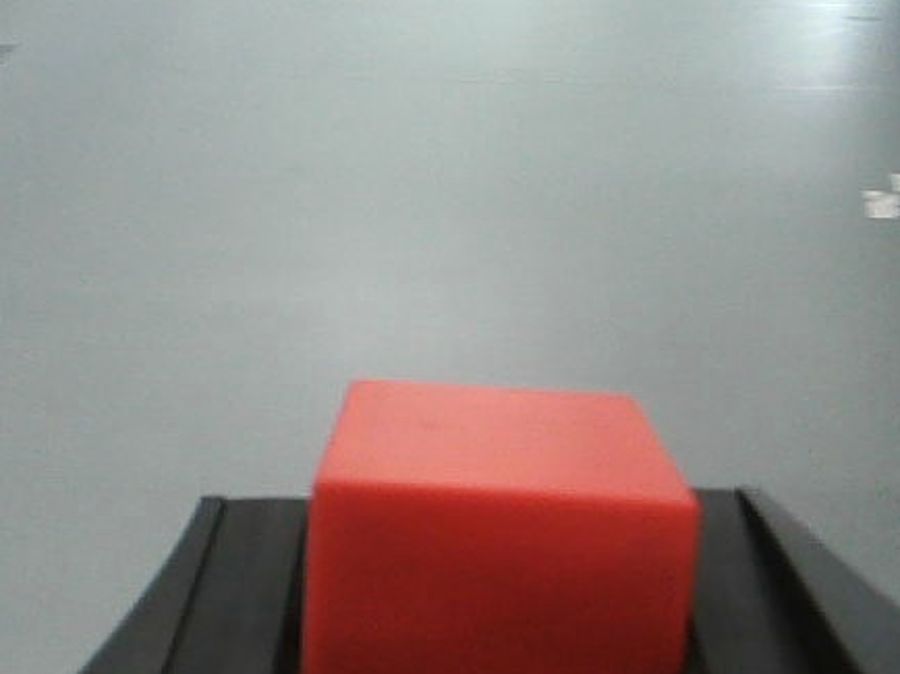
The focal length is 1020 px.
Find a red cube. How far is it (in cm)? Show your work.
Location: (502, 544)
Edges: (305, 595), (688, 617)
Apparent span = √((688 - 305)² + (617 - 595)²) = 384 px
Actual span ≈ 3.8 cm
Distance = focal length × actual span / apparent span = 1020 × 3.8 / 384 = 10.1 cm
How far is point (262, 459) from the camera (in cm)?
135.7
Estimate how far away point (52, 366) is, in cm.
150.4
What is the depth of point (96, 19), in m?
2.250
